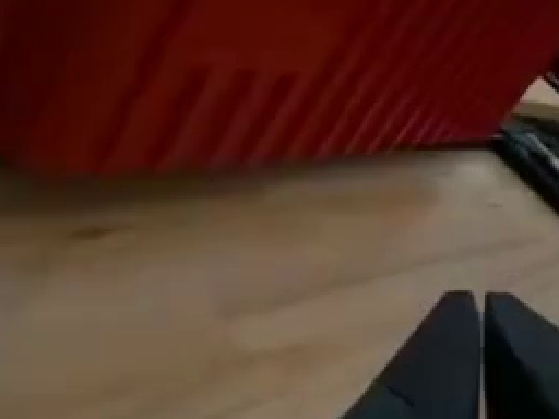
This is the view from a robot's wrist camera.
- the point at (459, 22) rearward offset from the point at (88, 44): 0.17 meters
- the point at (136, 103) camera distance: 0.31 meters
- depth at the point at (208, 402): 0.32 meters
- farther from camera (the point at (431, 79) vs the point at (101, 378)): the point at (431, 79)
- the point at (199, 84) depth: 0.33 meters
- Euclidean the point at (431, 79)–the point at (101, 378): 0.30 meters
